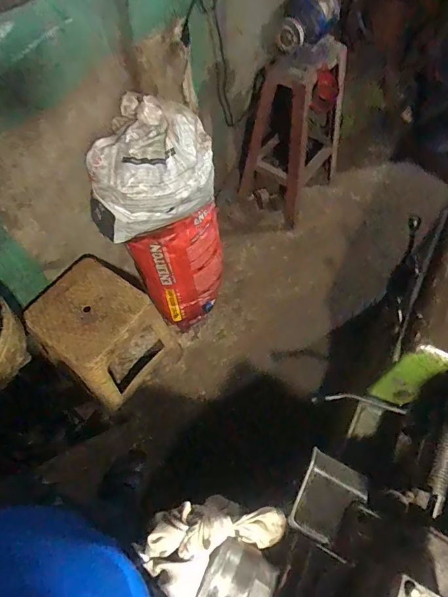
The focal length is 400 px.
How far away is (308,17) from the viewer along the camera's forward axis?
1.217m

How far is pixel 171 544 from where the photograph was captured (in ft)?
1.823

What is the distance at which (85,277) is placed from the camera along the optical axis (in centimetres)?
127.7

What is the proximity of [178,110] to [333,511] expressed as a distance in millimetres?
1064

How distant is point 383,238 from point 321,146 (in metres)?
0.579

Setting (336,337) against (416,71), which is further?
(416,71)

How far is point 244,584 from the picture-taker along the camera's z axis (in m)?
0.537

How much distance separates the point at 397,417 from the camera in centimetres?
101.2

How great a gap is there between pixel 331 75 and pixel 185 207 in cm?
83.5

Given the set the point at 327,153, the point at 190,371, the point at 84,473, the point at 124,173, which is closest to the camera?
the point at 124,173

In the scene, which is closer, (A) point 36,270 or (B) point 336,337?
(A) point 36,270

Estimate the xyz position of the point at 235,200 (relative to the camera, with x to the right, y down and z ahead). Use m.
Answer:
(0.061, -0.524, 2.127)

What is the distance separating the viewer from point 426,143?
2211 millimetres

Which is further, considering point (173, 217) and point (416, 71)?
point (416, 71)

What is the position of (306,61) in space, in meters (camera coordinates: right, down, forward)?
(0.283, -0.816, 1.370)

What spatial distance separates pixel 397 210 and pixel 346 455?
1.408 m

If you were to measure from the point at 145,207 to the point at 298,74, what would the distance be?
760 mm

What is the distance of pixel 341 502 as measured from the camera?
63.2cm

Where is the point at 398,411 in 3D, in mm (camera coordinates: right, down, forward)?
(442, 286, 1006)

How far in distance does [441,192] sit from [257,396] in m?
1.411

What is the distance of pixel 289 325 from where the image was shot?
65.81 inches

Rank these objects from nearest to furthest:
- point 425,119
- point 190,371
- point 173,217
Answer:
1. point 173,217
2. point 190,371
3. point 425,119

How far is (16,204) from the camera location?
1.089 metres
